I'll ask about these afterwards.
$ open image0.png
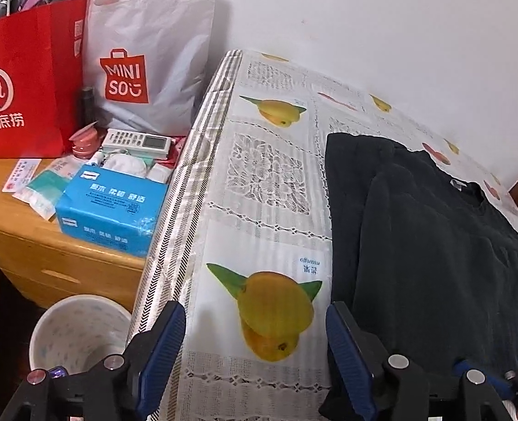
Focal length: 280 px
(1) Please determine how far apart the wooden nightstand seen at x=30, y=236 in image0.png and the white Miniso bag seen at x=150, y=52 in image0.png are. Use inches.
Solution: About 12.8 in
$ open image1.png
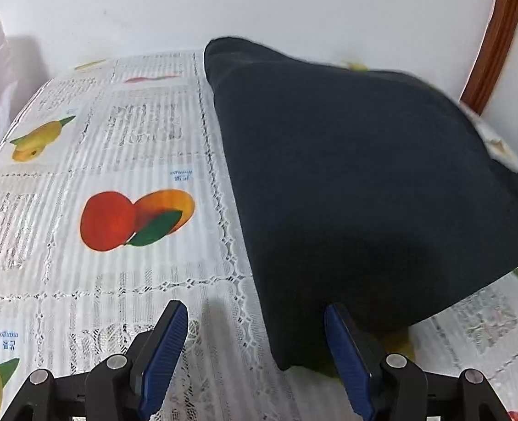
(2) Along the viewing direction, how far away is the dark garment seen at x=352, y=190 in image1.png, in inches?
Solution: About 5.7 in
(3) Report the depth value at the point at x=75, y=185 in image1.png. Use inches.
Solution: About 7.5 in
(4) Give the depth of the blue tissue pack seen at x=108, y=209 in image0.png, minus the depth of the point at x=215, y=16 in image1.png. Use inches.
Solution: -3.2 in
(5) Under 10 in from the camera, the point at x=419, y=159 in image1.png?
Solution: Yep
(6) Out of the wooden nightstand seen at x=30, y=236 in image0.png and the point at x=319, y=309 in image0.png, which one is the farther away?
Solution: The wooden nightstand seen at x=30, y=236 in image0.png
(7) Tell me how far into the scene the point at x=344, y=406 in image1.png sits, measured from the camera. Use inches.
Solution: About 4.4 in
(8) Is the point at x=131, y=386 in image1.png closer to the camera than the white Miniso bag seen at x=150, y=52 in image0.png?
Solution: Yep
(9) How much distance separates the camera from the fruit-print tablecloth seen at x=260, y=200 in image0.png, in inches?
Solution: About 9.1 in
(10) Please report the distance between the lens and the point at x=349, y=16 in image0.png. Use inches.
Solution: About 16.8 in
